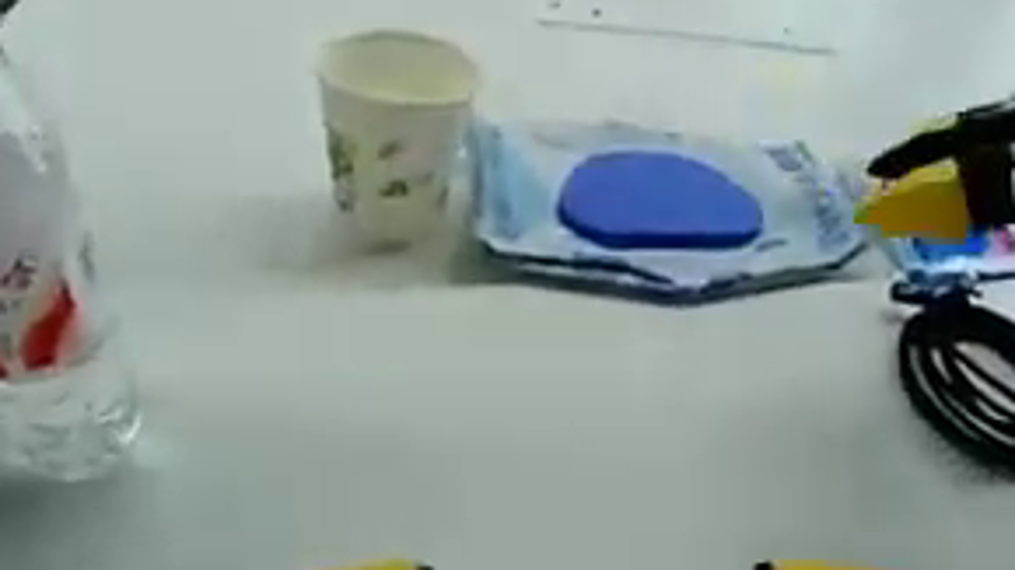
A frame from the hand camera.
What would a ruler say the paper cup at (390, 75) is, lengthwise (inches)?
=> 3.7 in
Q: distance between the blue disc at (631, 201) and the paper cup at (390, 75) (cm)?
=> 13.6 cm
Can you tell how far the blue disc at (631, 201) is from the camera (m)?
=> 0.375 m
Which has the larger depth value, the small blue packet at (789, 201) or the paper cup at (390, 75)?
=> the small blue packet
